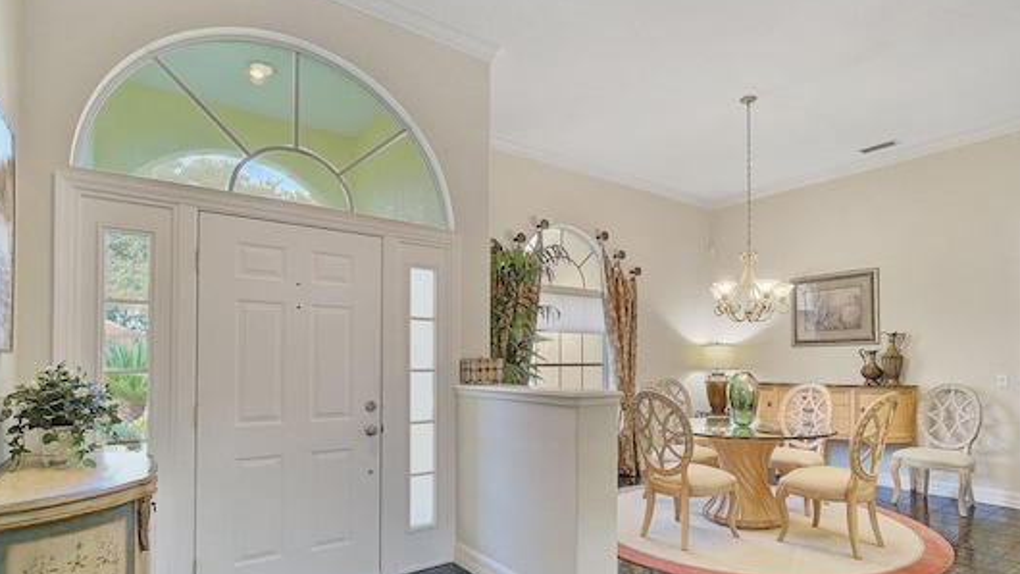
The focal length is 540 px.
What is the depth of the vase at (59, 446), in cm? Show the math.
Endpoints: (59, 425), (59, 466)
Physical span ≈ 14.8 cm
Span in pixels = 466 - 425 = 41 px
Distance = focal length · physical span / span in pixels = 540 · 14.8 / 41 = 194.9 cm
